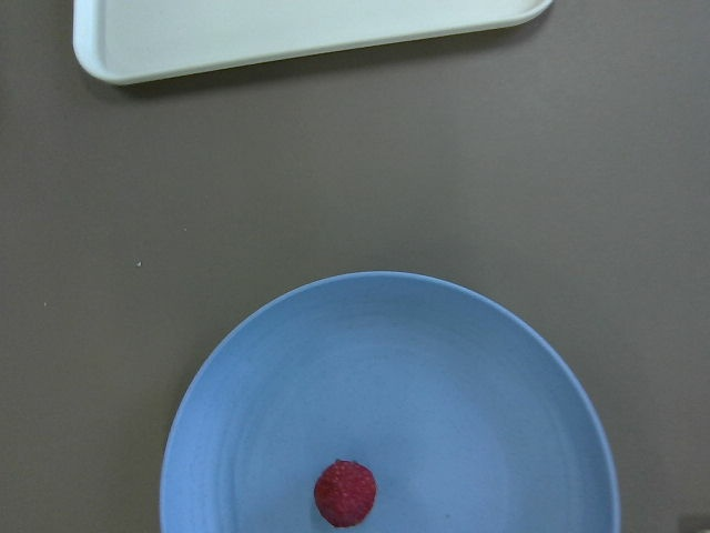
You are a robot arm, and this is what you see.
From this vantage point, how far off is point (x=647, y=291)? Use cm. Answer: Point (x=647, y=291) sits about 27.0 centimeters away.
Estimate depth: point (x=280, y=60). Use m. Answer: Close to 0.319 meters.
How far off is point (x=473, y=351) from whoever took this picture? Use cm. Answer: Maybe 26.8 centimeters.
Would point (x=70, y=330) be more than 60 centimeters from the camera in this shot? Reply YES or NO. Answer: NO
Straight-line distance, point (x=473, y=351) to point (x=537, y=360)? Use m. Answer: Around 0.032 meters, point to point.
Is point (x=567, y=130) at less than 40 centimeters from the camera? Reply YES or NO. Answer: YES
